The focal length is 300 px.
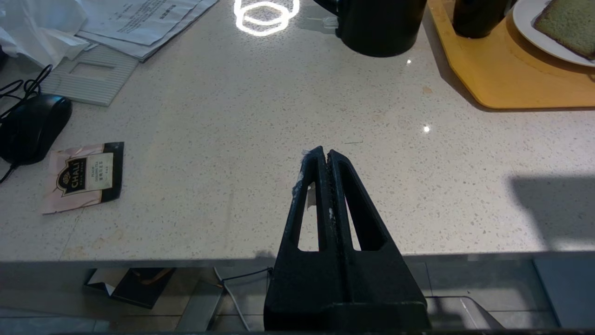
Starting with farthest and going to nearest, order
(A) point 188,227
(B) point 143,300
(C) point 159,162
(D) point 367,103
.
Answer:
(B) point 143,300 > (D) point 367,103 > (C) point 159,162 > (A) point 188,227

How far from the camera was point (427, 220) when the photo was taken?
35.0cm

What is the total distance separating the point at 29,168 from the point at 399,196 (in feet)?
1.573

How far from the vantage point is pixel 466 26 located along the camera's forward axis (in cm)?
49.4

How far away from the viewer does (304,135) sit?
1.367 feet

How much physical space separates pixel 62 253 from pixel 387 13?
1.703 ft

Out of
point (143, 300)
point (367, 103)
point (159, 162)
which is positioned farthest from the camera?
point (143, 300)

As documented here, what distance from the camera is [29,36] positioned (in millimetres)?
473

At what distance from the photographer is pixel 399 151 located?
400 mm

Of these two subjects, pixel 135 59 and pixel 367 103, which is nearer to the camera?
pixel 367 103

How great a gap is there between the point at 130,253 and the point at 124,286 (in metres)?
0.858

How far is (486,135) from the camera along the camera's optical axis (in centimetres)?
41.2

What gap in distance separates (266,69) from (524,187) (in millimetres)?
394

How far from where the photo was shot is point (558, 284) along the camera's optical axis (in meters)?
1.031

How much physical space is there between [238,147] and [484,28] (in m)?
0.439

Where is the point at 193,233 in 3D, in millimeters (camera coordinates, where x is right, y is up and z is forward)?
(-120, -74, 347)

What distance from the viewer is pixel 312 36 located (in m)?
0.530

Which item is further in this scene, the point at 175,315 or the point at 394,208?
the point at 175,315

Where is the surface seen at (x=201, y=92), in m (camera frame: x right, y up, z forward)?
(-0.146, 0.115, 0.459)

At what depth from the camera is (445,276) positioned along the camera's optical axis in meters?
1.117

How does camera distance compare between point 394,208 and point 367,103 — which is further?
point 367,103

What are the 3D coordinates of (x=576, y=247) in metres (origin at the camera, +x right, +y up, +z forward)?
(0.306, -0.086, 0.331)

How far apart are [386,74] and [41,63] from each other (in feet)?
1.754
